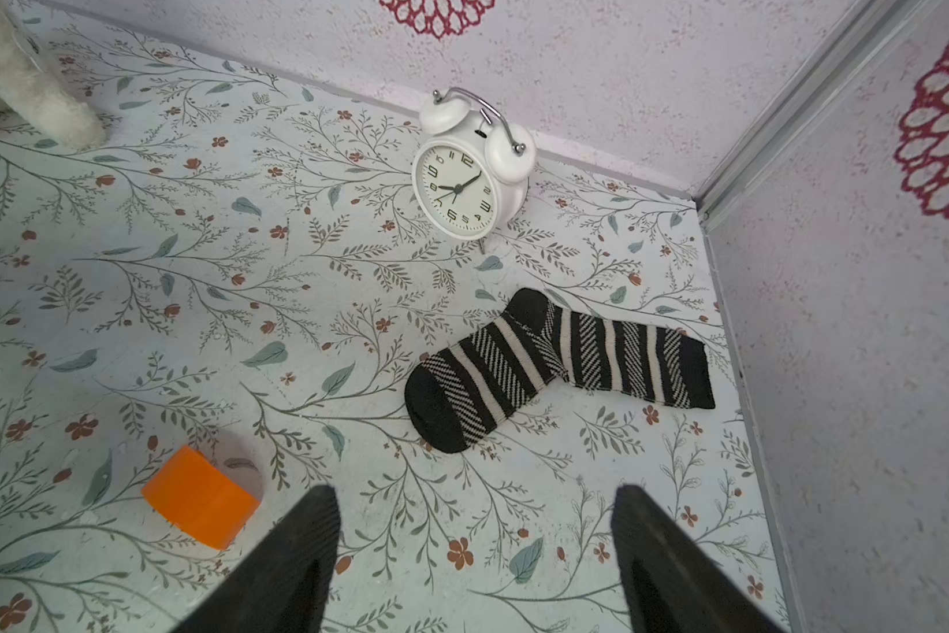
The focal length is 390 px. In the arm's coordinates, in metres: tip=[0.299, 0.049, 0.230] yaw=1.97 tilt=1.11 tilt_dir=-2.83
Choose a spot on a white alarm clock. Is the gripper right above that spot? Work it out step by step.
White alarm clock: pixel (468, 183)
Where the gripper would land: (418, 563)
Gap right in the image ≈ 0.016 m
Gap up in the image ≈ 0.283 m
Image right, in the arm's axes = (cos(yaw), sin(yaw)) = (cos(1.97), sin(1.97)) = (-0.389, 0.921)
Image up, in the arm's axes = (-sin(yaw), cos(yaw)) = (-0.921, -0.389)
Move = gap right * image right + gap up * image up = 0.016 * (-0.389, 0.921) + 0.283 * (-0.921, -0.389) = (-0.267, -0.095) m
Target = tip + move = (0.299, 0.049) + (-0.267, -0.095) = (0.032, -0.046) m
Distance to move = sqrt((-0.267)^2 + (-0.095)^2) = 0.283 m
Lined up (within 0.02 m)? 0.283 >= 0.02, so no
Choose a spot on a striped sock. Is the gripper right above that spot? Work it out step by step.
Striped sock: pixel (561, 363)
Where the gripper would land: (418, 563)
Gap right in the image ≈ 0.120 m
Gap up in the image ≈ 0.150 m
Image right, in the arm's axes = (cos(yaw), sin(yaw)) = (cos(1.97), sin(1.97)) = (-0.389, 0.921)
Image up, in the arm's axes = (-sin(yaw), cos(yaw)) = (-0.921, -0.389)
Move = gap right * image right + gap up * image up = 0.120 * (-0.389, 0.921) + 0.150 * (-0.921, -0.389) = (-0.185, 0.052) m
Target = tip + move = (0.299, 0.049) + (-0.185, 0.052) = (0.114, 0.101) m
Distance to move = sqrt((-0.185)^2 + 0.052^2) = 0.192 m
Lined up (within 0.02 m)? 0.192 >= 0.02, so no
